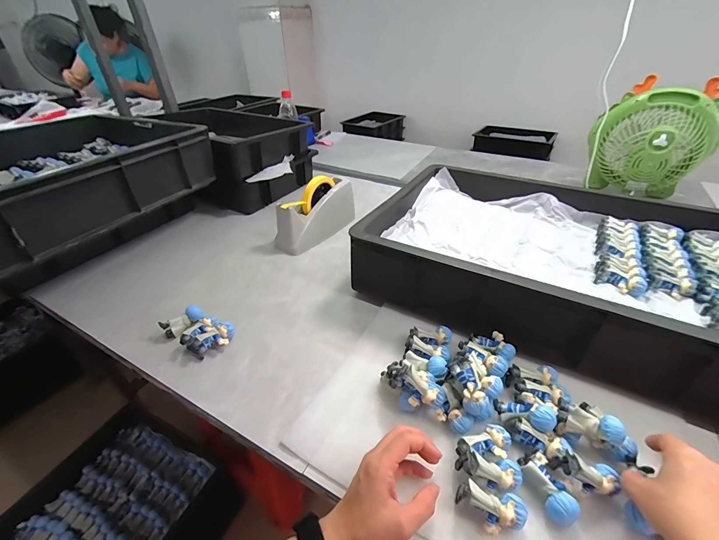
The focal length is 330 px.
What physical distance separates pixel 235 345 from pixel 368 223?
288 millimetres

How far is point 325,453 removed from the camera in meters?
0.376

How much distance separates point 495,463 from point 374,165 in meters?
1.067

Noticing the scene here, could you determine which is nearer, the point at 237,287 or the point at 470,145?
the point at 237,287

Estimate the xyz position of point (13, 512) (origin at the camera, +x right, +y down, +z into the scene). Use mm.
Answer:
(-853, 597, 820)

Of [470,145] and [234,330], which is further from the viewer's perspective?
[470,145]

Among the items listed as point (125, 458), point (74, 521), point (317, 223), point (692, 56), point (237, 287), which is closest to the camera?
point (237, 287)

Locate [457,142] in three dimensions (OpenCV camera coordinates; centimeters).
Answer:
(73.2, -95.0, 247.7)

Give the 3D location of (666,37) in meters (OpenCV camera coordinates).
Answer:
(1.514, -1.145, 1.639)

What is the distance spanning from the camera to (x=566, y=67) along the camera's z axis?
188.2cm

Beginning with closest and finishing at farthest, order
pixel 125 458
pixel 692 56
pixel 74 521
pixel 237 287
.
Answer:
pixel 237 287 < pixel 74 521 < pixel 125 458 < pixel 692 56

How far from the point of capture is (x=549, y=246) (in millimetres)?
604

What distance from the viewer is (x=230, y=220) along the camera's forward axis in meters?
0.859

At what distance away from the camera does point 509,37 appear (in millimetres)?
2033

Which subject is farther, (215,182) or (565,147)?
(565,147)

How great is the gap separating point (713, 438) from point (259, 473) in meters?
0.887

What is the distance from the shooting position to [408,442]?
0.316 m

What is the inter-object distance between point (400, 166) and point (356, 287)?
28.23 inches

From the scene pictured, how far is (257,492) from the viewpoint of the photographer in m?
0.849

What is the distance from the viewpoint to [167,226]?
80.4 centimetres

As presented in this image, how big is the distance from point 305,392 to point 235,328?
0.167 m

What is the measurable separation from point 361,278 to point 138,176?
45.0cm

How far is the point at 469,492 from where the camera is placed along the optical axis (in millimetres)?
315
